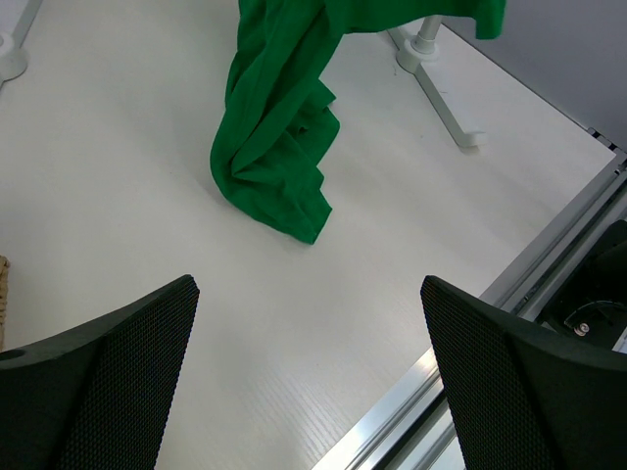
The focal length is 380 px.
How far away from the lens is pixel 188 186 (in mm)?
398

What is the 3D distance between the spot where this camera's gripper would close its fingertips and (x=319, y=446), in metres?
0.209

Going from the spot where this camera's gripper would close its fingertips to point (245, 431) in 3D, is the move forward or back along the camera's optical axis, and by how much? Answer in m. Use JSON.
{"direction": "forward", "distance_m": 0.147}

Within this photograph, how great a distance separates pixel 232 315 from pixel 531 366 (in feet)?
0.950

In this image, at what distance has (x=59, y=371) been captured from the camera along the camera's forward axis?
70mm

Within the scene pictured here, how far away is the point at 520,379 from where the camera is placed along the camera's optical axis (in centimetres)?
8.2

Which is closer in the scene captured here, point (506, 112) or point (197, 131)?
point (197, 131)

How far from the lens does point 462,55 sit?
23.86 inches

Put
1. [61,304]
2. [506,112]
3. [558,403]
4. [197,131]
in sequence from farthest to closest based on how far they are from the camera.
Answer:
[506,112] → [197,131] → [61,304] → [558,403]

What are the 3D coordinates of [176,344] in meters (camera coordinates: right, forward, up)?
(-0.047, 0.129, -0.036)

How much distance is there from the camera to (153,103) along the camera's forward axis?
17.60 inches

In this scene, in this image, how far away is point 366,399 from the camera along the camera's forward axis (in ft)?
1.060

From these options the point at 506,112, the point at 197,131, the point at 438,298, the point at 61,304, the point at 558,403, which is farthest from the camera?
the point at 506,112

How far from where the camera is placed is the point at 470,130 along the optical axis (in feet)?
1.596

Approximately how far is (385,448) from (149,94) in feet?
1.480

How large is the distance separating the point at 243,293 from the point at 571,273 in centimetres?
36.0

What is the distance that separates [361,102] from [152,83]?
0.265m

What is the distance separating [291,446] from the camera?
297 mm

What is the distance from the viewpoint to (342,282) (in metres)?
0.373

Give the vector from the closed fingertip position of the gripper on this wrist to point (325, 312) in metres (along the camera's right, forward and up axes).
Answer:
(0.012, 0.206, -0.050)

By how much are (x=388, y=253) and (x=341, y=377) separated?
5.39 inches

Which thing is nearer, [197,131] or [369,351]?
[369,351]

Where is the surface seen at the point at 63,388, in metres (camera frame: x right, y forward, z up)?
(-0.047, 0.071, -0.028)

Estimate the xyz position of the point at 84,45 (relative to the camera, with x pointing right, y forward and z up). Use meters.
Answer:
(-0.290, 0.476, 0.244)

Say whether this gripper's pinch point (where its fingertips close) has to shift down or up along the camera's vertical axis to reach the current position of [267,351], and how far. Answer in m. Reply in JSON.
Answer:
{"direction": "down", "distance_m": 0.078}

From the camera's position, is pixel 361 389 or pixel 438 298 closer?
pixel 438 298

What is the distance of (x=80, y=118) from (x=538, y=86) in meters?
0.700
